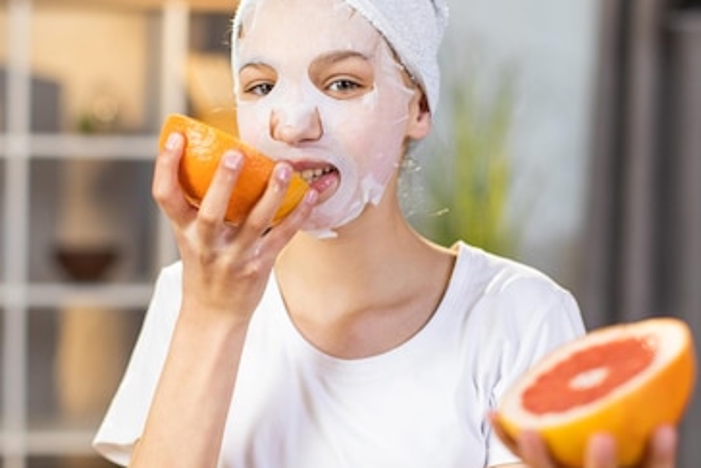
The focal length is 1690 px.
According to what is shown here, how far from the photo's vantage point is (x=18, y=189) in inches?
178

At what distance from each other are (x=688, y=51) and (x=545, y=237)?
2.60 feet

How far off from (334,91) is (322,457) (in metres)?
0.33

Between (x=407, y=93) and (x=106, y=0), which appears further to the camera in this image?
(x=106, y=0)

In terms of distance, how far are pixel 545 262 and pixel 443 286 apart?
11.2ft

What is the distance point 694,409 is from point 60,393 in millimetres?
2069

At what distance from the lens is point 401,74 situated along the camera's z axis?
5.17 ft

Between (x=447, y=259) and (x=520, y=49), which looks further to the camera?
(x=520, y=49)

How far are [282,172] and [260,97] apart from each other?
0.68 ft

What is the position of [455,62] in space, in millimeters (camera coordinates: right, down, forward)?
(302, -494, 4874)

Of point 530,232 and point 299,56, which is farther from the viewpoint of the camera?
point 530,232

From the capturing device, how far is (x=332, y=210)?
1533mm

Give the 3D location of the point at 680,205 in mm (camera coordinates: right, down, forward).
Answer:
(870, -76, 4465)

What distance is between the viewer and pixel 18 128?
4509 mm

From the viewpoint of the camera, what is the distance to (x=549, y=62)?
491 centimetres

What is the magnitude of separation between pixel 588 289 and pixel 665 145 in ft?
1.43

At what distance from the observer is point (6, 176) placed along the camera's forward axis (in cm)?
526

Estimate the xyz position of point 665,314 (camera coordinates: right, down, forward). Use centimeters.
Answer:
(85, 22, 455)

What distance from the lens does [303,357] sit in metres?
1.58

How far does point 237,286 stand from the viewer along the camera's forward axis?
1393mm

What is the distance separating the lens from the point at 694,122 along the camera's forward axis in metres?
4.41
